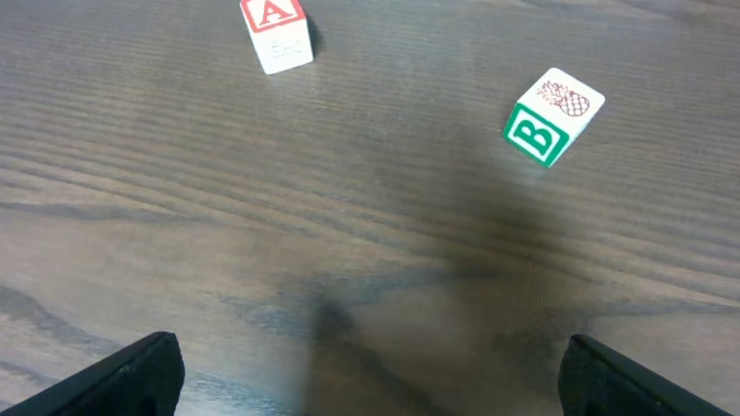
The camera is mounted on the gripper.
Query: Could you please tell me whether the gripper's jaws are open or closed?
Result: The gripper's jaws are open, with a wide gap between them.
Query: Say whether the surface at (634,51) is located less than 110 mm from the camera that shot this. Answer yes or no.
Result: No
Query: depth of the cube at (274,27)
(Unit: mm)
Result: 221 mm
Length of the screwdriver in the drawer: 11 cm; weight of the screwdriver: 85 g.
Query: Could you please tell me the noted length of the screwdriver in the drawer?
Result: 11 cm
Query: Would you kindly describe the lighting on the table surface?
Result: The table is softly lit, with some dim shadows falling across its surface.
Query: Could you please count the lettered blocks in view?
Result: There are two lettered blocks in view.
